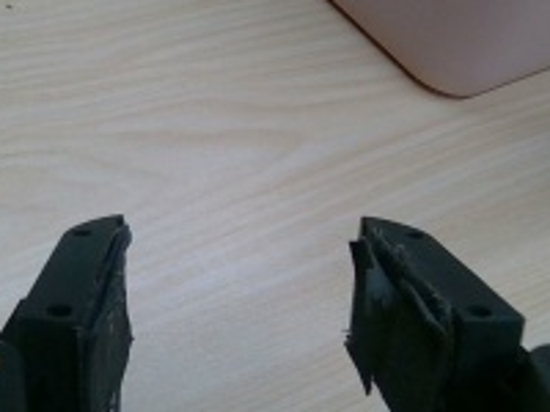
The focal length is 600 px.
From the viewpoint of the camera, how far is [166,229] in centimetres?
18.2

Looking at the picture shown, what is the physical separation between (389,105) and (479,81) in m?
0.04

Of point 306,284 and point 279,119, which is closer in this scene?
point 306,284

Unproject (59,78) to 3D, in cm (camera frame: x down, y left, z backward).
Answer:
(-4.6, 7.8, -21.0)

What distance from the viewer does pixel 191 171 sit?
19.9cm

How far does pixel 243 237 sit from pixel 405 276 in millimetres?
102

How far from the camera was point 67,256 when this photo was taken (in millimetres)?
86

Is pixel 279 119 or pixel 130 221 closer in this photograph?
pixel 130 221

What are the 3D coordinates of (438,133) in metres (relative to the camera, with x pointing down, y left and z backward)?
(-0.028, -0.063, -0.247)

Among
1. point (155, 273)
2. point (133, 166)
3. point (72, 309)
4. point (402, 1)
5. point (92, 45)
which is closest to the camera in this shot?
point (72, 309)

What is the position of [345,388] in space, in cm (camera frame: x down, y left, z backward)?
(5.0, -1.9, -16.5)

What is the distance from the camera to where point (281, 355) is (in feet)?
0.54

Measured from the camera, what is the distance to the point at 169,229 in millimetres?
182

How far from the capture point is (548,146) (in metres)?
0.26

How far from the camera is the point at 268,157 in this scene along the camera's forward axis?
0.21m

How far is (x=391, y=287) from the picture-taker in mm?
94

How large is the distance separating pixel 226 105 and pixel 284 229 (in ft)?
0.19

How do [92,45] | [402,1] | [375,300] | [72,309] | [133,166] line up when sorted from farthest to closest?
1. [402,1]
2. [92,45]
3. [133,166]
4. [375,300]
5. [72,309]

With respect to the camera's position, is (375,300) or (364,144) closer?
(375,300)

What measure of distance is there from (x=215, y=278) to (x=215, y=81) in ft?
0.29

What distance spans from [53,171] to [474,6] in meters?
0.16

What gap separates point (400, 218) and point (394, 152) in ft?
0.10

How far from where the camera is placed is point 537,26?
23.4 centimetres
